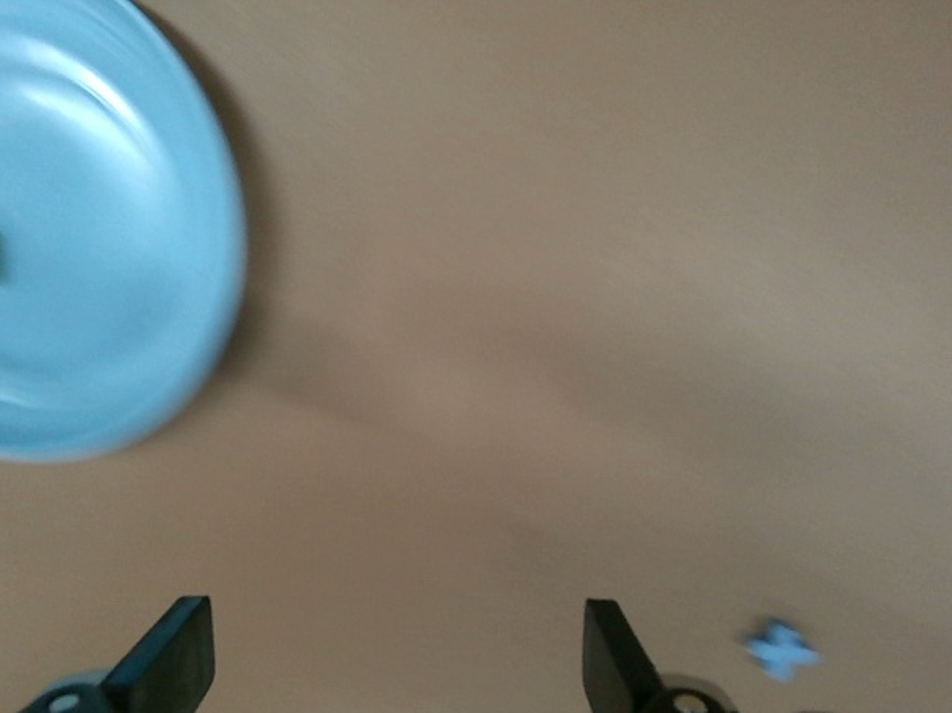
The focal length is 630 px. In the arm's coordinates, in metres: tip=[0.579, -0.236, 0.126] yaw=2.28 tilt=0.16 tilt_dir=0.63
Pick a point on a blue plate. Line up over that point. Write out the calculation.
Blue plate: at (65, 130)
Where the gripper would land: (418, 459)
Error right in the picture ≈ -0.136 m
Error up in the picture ≈ 0.146 m
Picture right, in the arm's axes = (cos(yaw), sin(yaw)) = (cos(2.28), sin(2.28)) = (-0.651, 0.759)
Picture up, in the arm's axes = (-sin(yaw), cos(yaw)) = (-0.759, -0.651)
Move = error right × picture right + error up × picture up = -0.136 × (-0.651, 0.759) + 0.146 × (-0.759, -0.651) = (-0.022, -0.198) m
Goal = tip + move = (0.579, -0.236) + (-0.022, -0.198) = (0.557, -0.434) m
Distance to move = √((-0.022)² + (-0.198)²) = 0.199 m
Lined up to begin with (within 0.02 m)? 0.199 ≥ 0.02, so no
